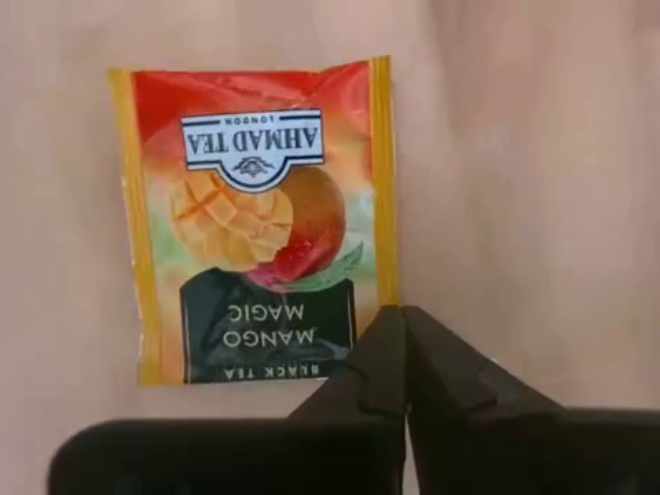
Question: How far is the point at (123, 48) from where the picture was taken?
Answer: 0.108 m

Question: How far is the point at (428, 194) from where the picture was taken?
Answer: 0.102 m

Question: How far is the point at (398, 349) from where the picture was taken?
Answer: 0.079 m

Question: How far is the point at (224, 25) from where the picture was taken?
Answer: 0.105 m

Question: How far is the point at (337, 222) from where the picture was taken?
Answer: 0.101 m

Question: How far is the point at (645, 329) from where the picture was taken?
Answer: 0.098 m

